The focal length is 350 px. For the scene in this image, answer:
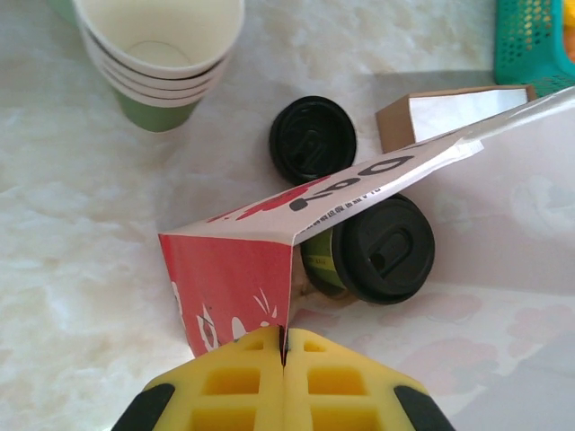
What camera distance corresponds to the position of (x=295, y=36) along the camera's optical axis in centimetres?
39.1

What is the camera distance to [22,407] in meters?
0.276

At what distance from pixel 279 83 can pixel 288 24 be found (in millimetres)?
71

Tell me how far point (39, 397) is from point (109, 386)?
5.1cm

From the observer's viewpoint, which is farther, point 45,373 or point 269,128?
point 269,128

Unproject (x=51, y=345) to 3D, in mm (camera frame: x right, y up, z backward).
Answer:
(-188, -104, -286)

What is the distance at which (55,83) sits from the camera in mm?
303

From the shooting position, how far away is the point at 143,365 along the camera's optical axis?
30.9cm

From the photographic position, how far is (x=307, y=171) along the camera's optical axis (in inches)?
14.02

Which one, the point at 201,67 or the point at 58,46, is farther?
the point at 58,46

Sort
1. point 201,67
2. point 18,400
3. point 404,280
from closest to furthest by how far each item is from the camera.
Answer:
point 201,67 < point 404,280 < point 18,400

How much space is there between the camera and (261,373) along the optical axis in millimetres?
70

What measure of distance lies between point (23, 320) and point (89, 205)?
0.342ft

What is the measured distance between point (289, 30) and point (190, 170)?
0.641 ft

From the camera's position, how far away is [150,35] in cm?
27.4

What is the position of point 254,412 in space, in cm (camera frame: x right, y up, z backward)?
(-0.4, -3.2, -5.8)

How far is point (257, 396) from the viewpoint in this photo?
6.1 cm
